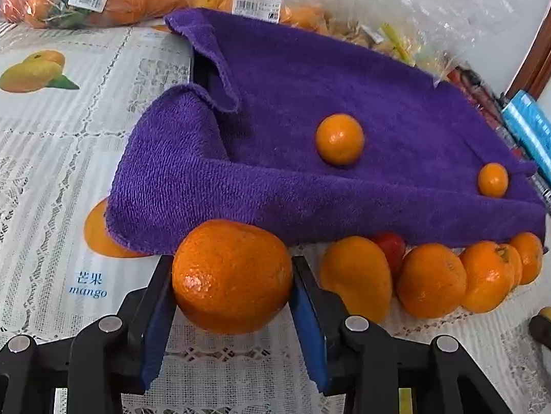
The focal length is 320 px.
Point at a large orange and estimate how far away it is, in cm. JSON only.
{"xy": [233, 277], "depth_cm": 9.1}
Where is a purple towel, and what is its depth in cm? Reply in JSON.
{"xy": [280, 110], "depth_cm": 22.7}
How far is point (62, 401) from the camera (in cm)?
8.4
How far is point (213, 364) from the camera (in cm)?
10.9
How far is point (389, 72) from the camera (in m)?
0.305
